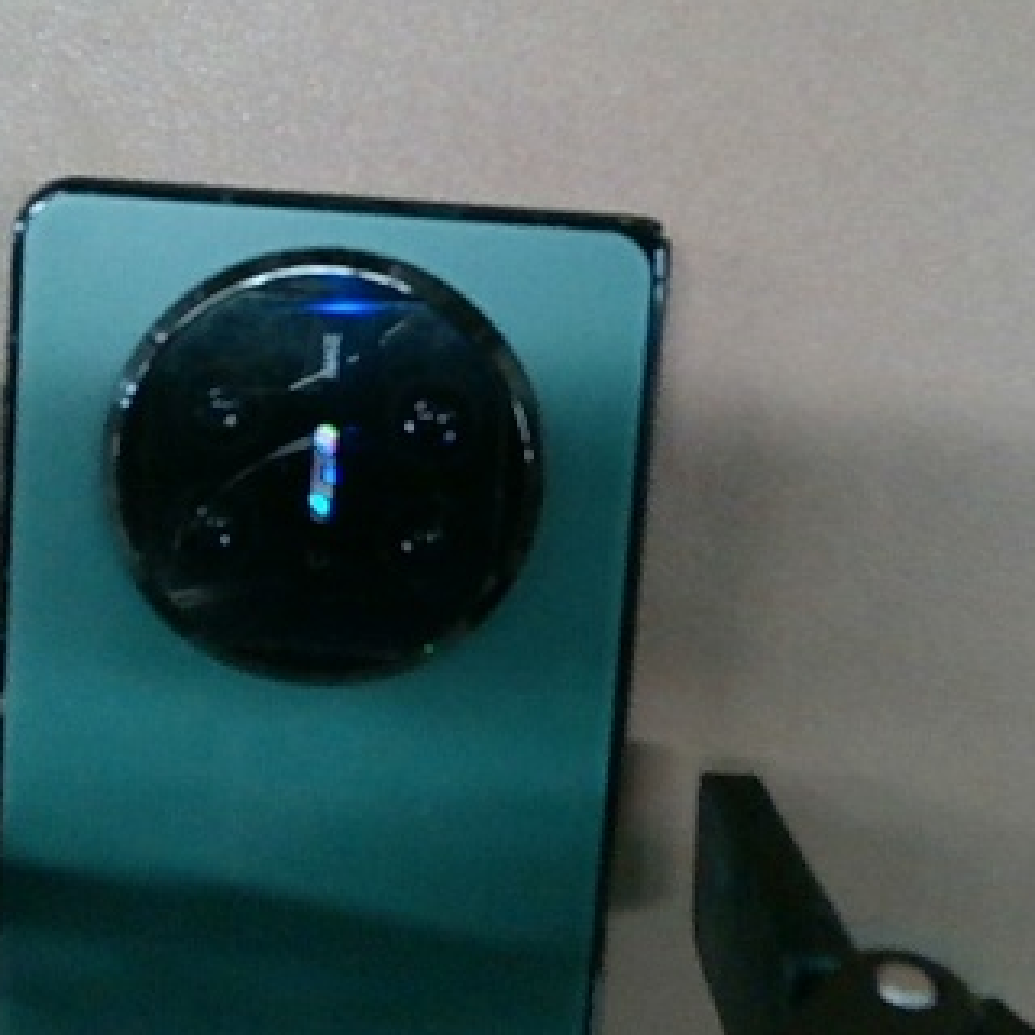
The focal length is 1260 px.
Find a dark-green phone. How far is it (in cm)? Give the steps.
Position in the image: (321, 671)
Endpoints: (2, 647), (625, 681)
Size in the image = sqrt((625 - 2)**2 + (681 - 647)**2) = 624 px
Real size ~ 6.9 cm
Depth = focal length * real size / size in the image = 1260 * 6.9 / 624 = 13.9 cm
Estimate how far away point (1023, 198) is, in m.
0.146
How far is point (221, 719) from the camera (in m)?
0.138
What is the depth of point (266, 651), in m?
0.132
